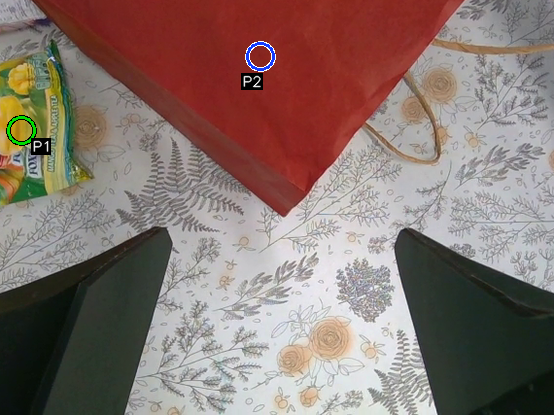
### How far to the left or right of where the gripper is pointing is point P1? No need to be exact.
9 in to the left.

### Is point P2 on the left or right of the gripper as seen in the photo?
Left.

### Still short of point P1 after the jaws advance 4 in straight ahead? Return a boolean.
True

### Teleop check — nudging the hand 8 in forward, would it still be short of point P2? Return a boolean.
False

